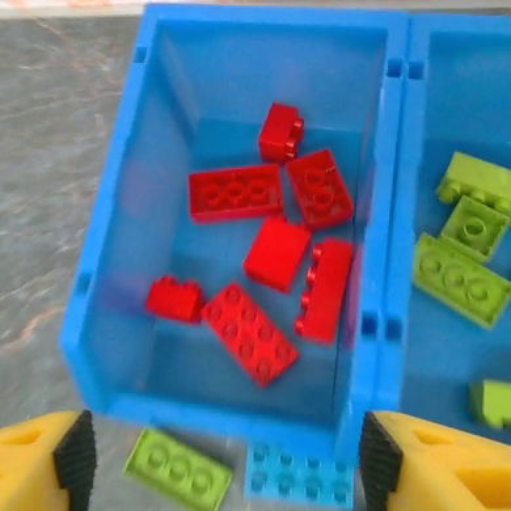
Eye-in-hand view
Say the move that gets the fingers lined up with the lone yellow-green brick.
left 1.2in, down 7.8in
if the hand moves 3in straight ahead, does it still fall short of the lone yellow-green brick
yes
